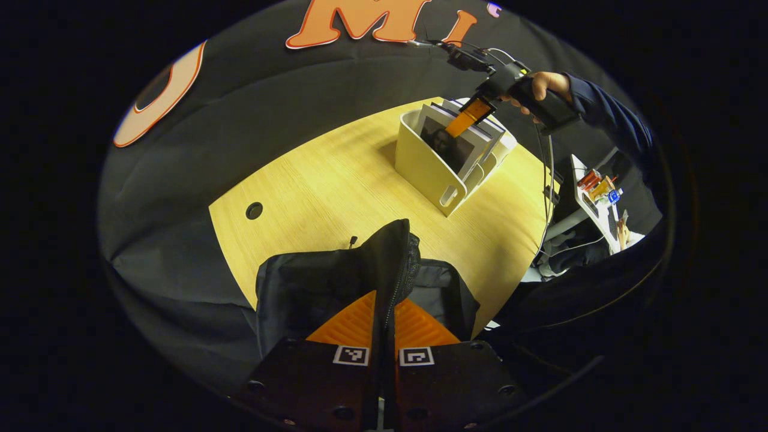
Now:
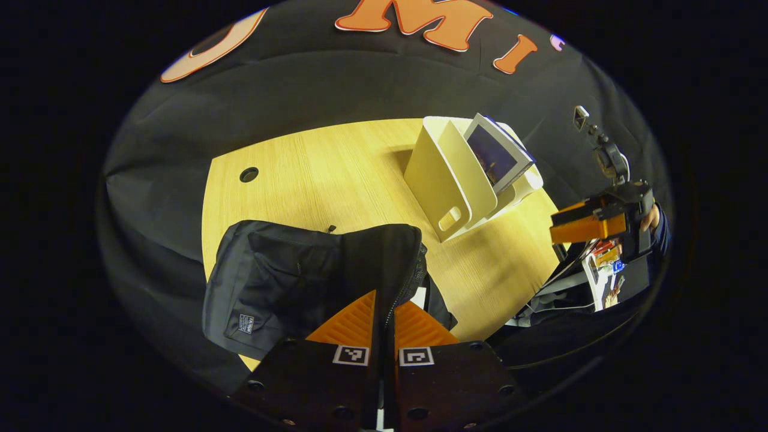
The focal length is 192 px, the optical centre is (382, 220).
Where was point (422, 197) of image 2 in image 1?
[418, 183]
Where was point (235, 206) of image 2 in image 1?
[256, 244]
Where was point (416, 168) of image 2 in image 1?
[405, 158]
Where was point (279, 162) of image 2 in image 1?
[278, 190]
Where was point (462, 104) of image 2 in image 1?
[424, 88]
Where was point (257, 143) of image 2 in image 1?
[246, 178]
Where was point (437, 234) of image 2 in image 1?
[441, 211]
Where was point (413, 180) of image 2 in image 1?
[405, 169]
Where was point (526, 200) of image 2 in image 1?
[507, 159]
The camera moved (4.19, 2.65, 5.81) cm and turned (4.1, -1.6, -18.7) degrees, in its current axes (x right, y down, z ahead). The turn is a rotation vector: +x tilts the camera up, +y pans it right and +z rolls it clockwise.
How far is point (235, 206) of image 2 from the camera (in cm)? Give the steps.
Same point in image 1: (256, 244)
Lens distortion: too large to triangulate
Depth: about 38.5 cm
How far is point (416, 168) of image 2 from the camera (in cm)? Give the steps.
Same point in image 1: (405, 158)
Lens distortion: too large to triangulate
Depth: about 43.5 cm
